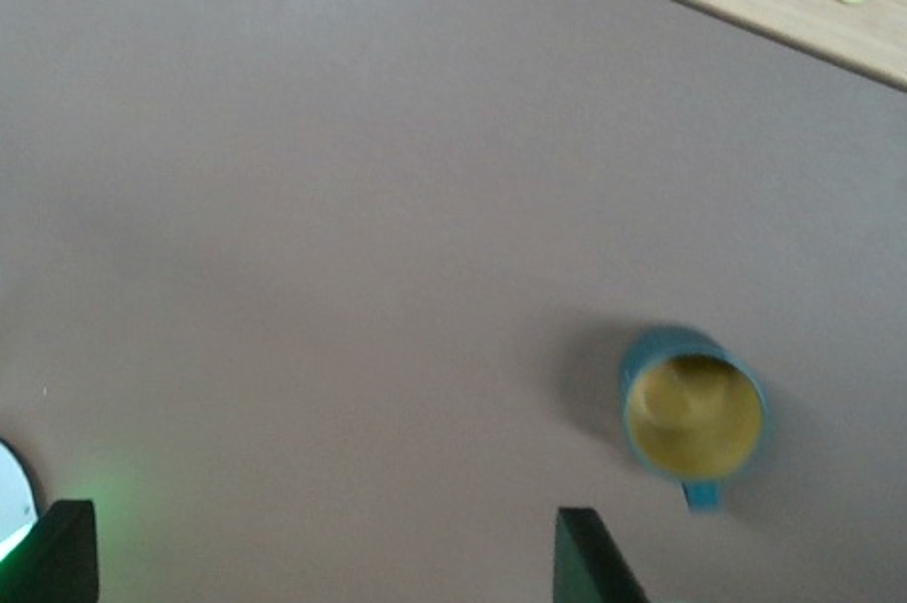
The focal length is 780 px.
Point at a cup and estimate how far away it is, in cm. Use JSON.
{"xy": [694, 407], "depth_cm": 52.4}
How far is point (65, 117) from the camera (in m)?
0.653
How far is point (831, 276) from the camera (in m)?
0.520
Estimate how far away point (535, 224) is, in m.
0.565
